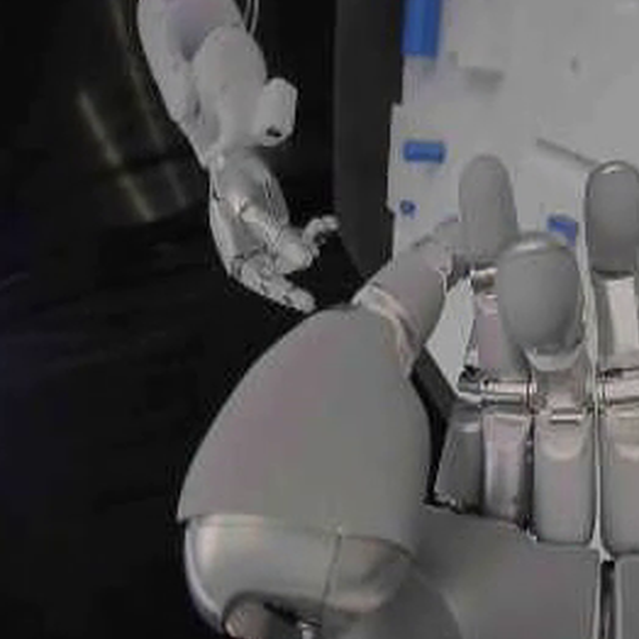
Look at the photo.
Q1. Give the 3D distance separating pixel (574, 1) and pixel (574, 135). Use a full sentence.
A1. The actual distance between pixel (574, 1) and pixel (574, 135) is close to 6.7 centimetres.

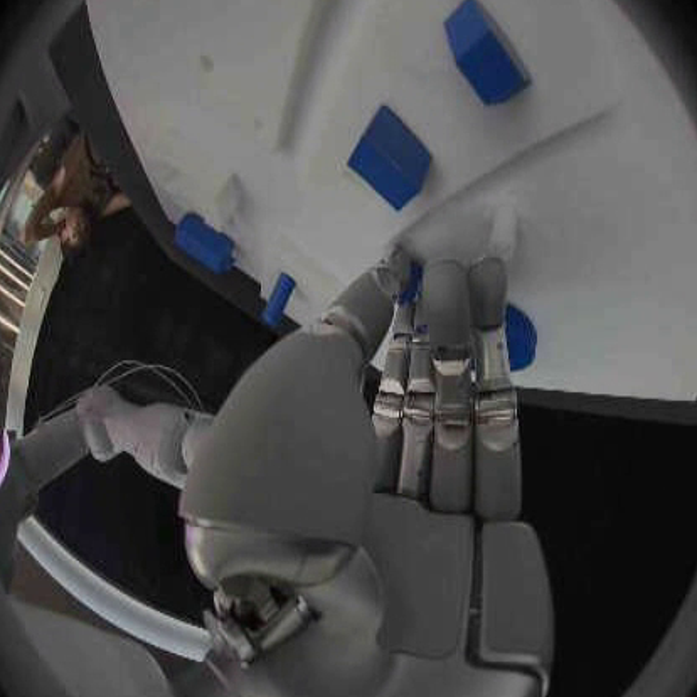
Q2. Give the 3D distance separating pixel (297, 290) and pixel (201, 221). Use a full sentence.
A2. The actual distance between pixel (297, 290) and pixel (201, 221) is close to 12.4 centimetres.

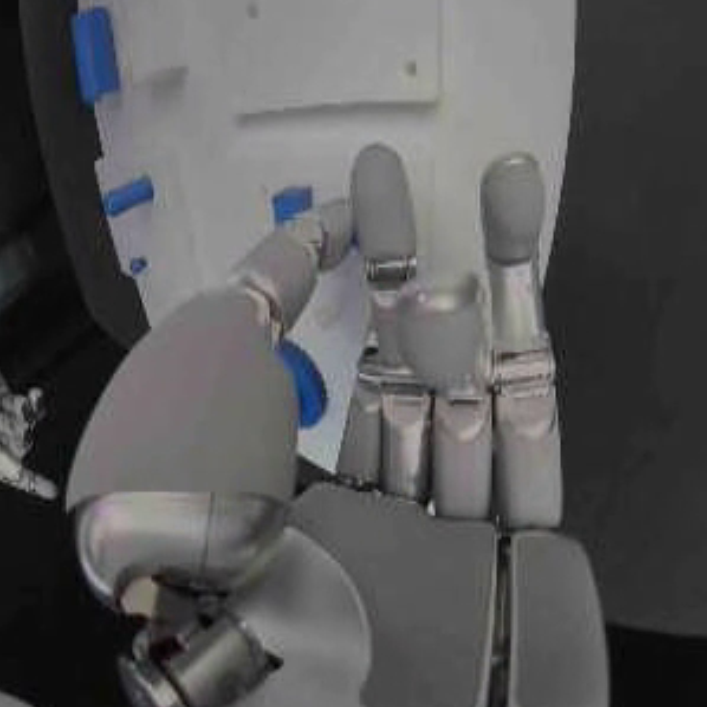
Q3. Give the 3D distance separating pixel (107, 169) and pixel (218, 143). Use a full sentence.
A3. The actual distance between pixel (107, 169) and pixel (218, 143) is close to 16.9 centimetres.

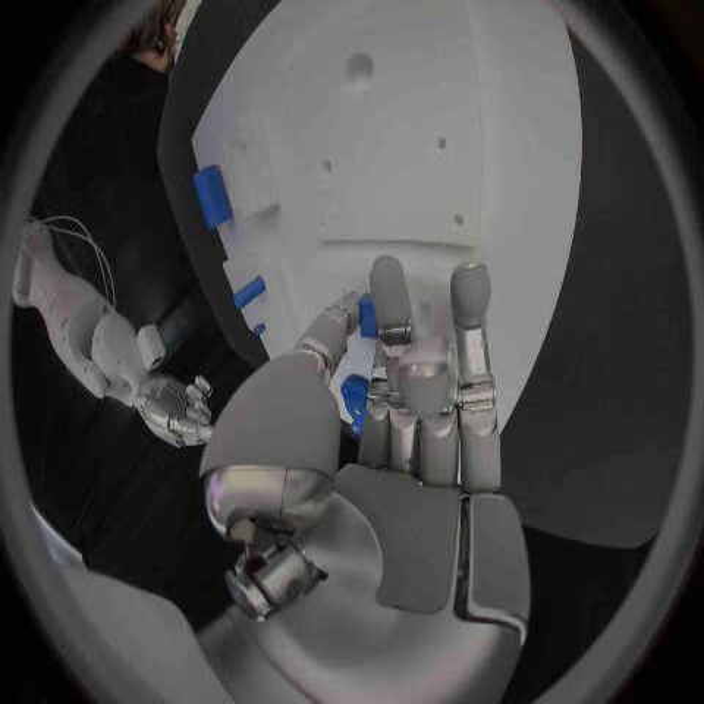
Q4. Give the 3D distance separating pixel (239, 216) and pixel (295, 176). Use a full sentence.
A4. The actual distance between pixel (239, 216) and pixel (295, 176) is close to 11.8 centimetres.

